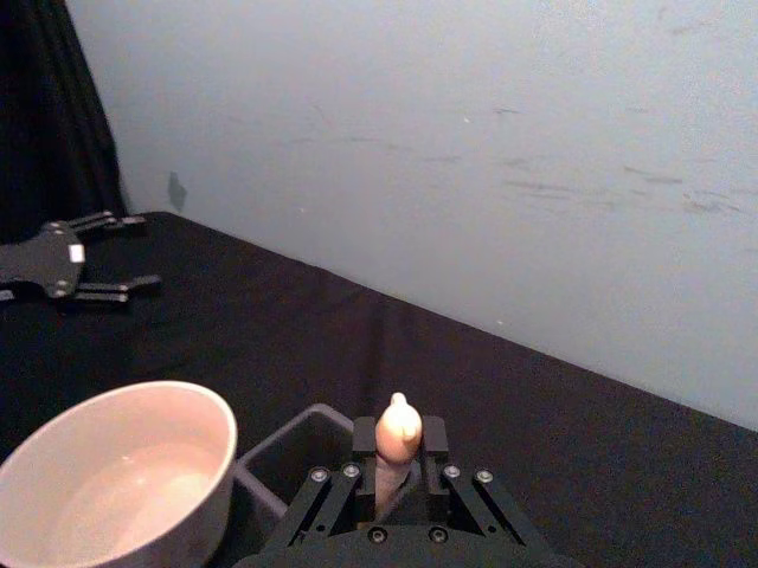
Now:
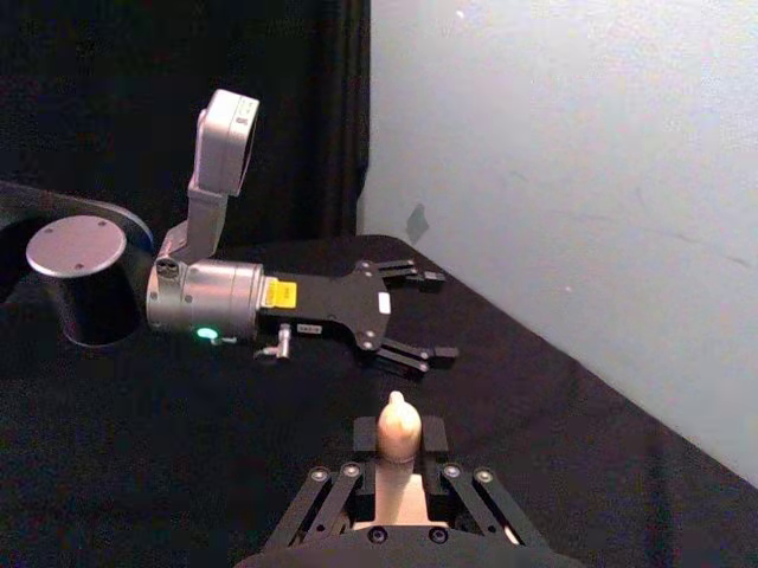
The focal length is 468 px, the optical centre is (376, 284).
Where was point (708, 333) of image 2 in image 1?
[394, 212]
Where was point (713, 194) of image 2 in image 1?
[361, 96]
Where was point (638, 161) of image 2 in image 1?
[309, 81]
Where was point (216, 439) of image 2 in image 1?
out of view
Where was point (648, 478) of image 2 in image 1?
[371, 341]
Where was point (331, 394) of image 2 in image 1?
[78, 365]
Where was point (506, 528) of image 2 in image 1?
on the gripper
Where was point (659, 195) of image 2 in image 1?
[330, 107]
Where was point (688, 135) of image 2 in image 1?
[331, 49]
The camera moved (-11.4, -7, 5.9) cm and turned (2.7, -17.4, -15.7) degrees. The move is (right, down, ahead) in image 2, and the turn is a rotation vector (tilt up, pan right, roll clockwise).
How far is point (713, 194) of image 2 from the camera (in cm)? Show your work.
In image 1: (361, 96)
Lens distortion: small
With the camera's turn undone = (361, 96) rotated by (-2.7, 17.4, 15.7) degrees = (555, 135)
Shift in x = 555 - 713 = -158 px
Pixels from centre = 555 - 376 = 179 px
Depth = (focal length * move right - pixels from centre * move ahead) / shift = (468 * (-11.4) - 179 * 5.9) / (-158) = (-5335.2 - 1056.1) / (-158) = -6391.3 / (-158) = 40.5 cm
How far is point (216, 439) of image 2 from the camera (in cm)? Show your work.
In image 1: out of view, so can't triangulate
Estimated depth ≈ 39.6 cm
